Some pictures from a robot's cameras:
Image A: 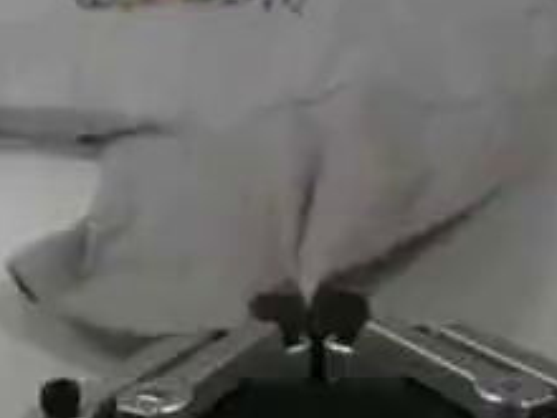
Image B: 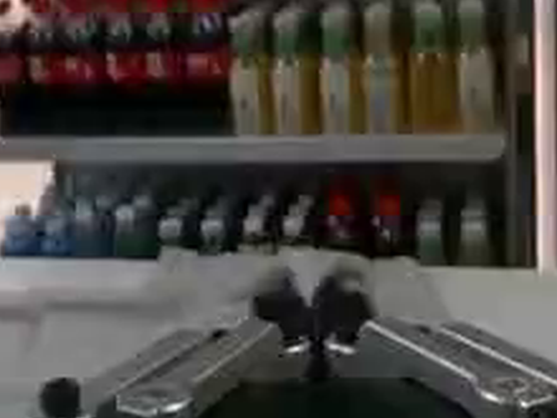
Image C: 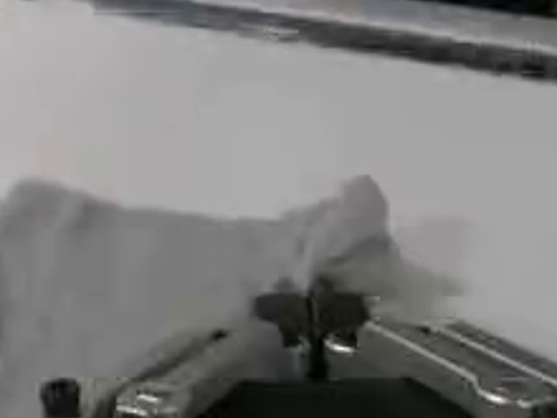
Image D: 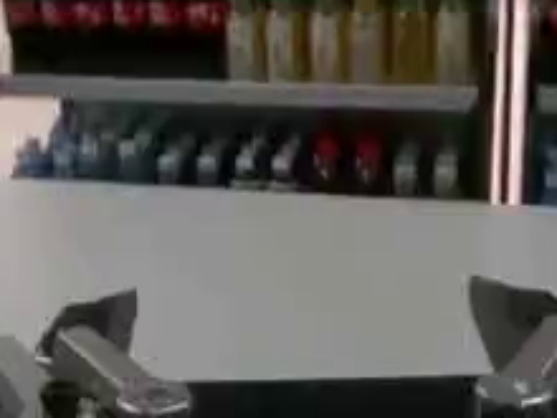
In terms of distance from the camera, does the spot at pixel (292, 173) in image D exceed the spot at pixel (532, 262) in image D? yes
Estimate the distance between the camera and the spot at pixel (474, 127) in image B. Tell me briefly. 1281 mm or so.
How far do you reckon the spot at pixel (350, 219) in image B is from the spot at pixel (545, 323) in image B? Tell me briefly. About 876 mm, straight-line.
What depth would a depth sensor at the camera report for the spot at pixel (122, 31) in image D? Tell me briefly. 1516 mm from the camera.
